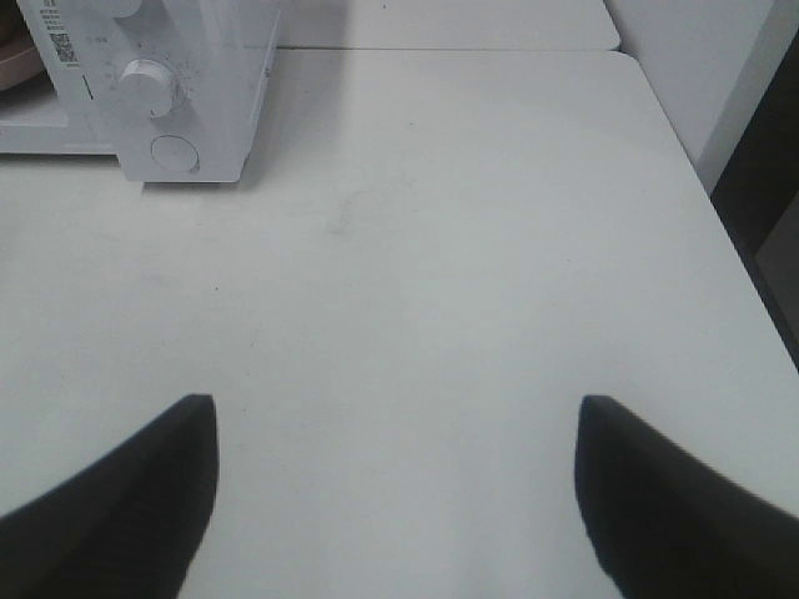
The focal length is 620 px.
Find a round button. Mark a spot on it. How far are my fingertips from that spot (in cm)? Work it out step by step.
Where the fingertips would meet: pixel (400, 437), depth ~ 12.0 cm
Round button: pixel (151, 90), depth ~ 43.1 cm
Ahead = object depth - fingertip depth = 43.1 - 12.0 = 31.1 cm
Right of the fingertips ~ -17.0 cm
Down from the fingertips ~ -15.8 cm
Distance = sqrt(ahead**2 + right**2 + down**2) = sqrt(31.1**2 + (-17.0)**2 + (-15.8)**2) = 38.8 cm
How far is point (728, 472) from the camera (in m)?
0.367
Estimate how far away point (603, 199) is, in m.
0.531
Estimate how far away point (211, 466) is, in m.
0.115
